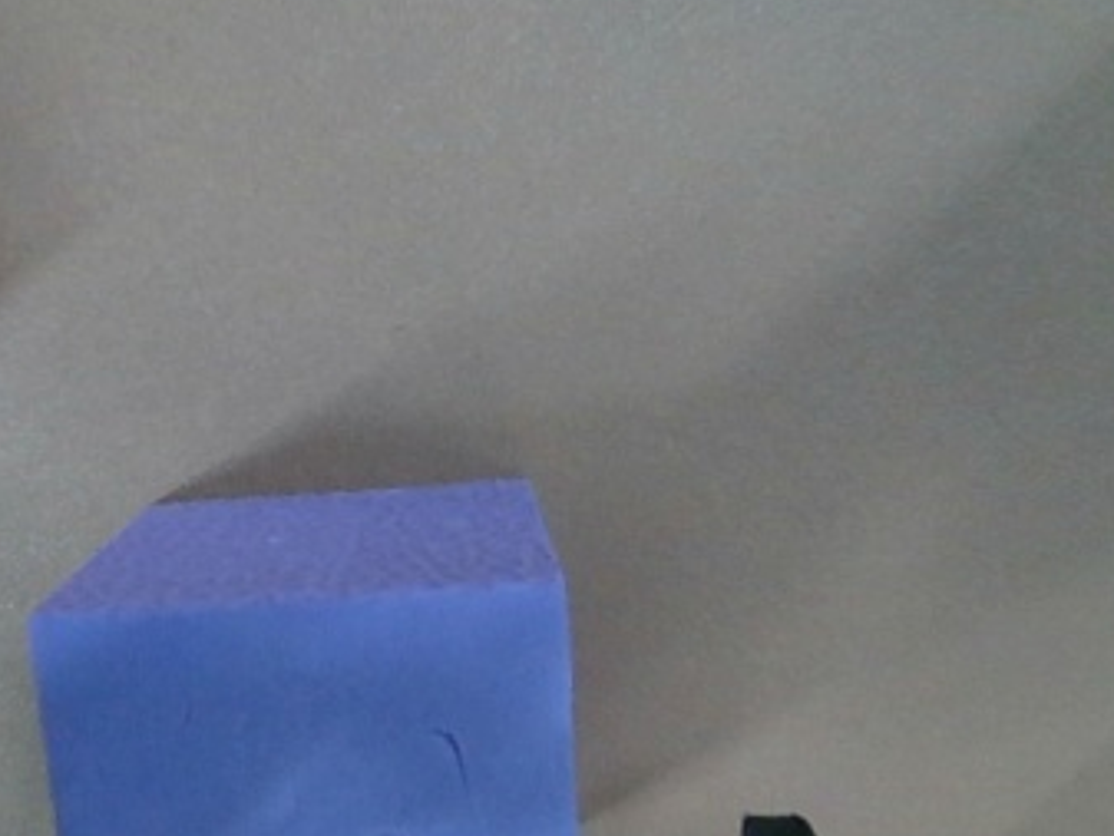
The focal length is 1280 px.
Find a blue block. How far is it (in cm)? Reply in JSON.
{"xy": [305, 718], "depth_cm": 13.3}
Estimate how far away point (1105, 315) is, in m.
0.197
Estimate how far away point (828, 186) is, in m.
0.194
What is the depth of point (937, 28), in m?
0.192
